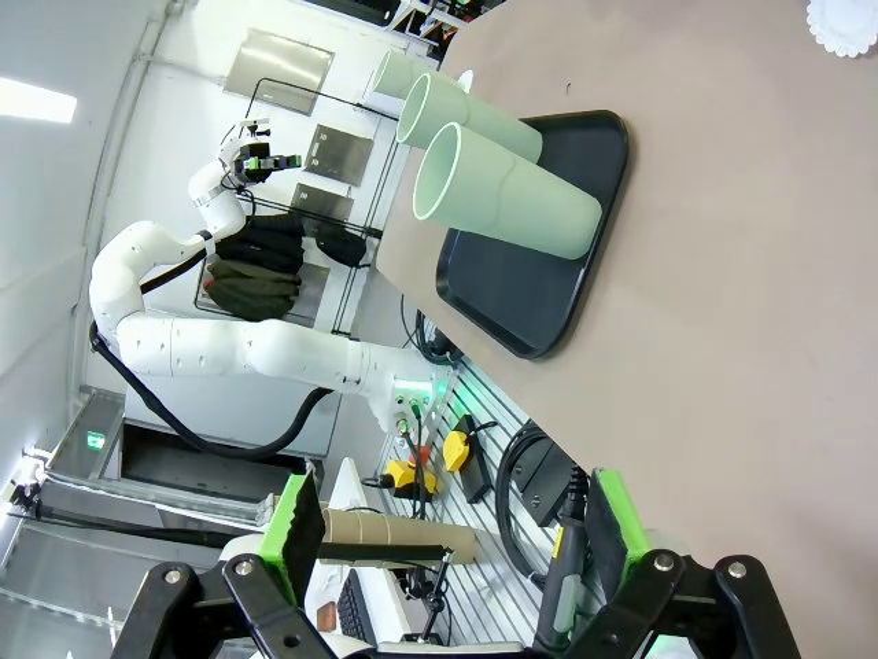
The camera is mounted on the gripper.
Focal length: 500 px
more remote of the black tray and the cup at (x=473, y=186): The black tray.
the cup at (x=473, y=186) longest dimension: 7 inches.
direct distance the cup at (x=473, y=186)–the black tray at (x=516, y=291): 8 inches.
